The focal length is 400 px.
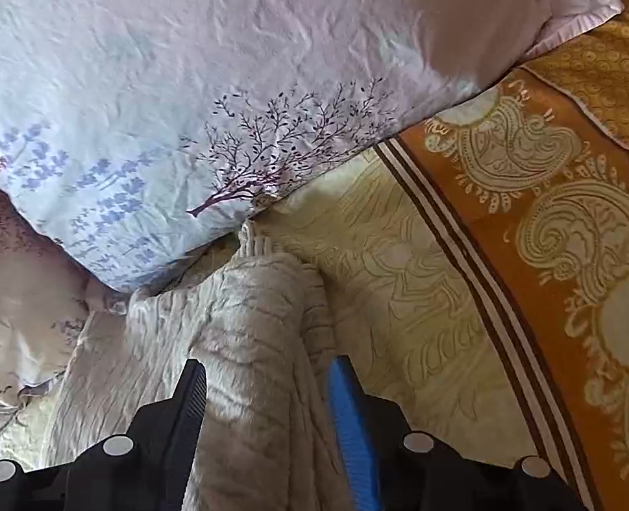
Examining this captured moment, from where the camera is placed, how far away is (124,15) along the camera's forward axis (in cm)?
13.3

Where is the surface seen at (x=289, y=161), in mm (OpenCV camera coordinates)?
(-13, -51, 211)

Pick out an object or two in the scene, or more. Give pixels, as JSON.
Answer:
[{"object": "sweater", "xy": [261, 430]}, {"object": "bedspread", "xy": [625, 268]}]

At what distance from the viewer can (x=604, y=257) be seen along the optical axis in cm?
12.9

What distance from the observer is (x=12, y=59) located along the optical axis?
0.14 meters

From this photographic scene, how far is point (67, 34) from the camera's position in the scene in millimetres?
136

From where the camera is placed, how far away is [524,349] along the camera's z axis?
0.435 ft

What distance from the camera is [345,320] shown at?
0.626ft

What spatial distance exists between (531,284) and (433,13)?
0.13m

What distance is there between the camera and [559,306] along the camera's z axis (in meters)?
0.13

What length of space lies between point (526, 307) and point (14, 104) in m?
0.27

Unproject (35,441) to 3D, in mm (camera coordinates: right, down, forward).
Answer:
(-292, 200, 315)

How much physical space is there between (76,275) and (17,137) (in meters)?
0.17

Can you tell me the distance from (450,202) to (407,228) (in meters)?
0.03

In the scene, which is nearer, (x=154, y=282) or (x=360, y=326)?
(x=360, y=326)

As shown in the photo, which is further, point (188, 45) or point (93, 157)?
point (93, 157)

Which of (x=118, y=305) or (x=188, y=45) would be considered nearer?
(x=188, y=45)

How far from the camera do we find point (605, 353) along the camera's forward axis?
0.11m
